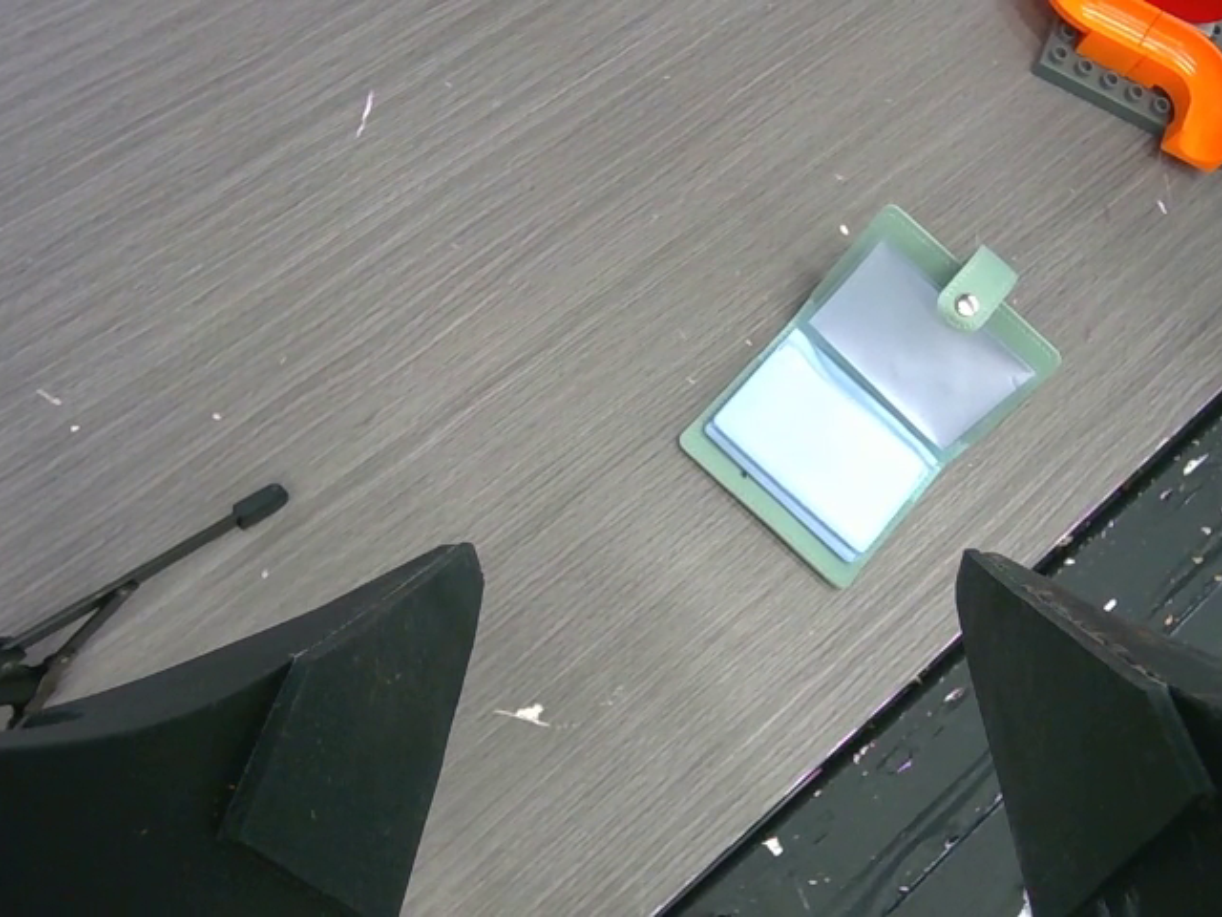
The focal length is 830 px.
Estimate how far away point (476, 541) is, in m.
0.364
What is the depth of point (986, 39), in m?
0.458
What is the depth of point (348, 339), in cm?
37.2
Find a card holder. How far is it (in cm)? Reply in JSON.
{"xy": [907, 362], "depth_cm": 38.3}
